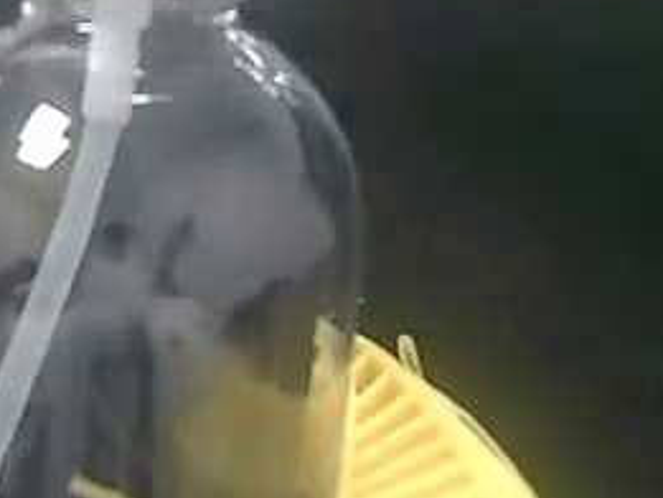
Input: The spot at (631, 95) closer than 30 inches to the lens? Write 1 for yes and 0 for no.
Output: 1
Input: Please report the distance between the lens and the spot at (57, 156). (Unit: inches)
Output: Approx. 3 inches
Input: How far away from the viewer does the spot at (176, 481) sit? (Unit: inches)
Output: Approx. 4 inches
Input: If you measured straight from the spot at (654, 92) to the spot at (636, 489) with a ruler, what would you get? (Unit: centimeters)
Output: Approx. 18 centimeters
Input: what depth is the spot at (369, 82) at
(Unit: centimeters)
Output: Approx. 39 centimeters
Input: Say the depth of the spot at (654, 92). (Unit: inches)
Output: Approx. 16 inches
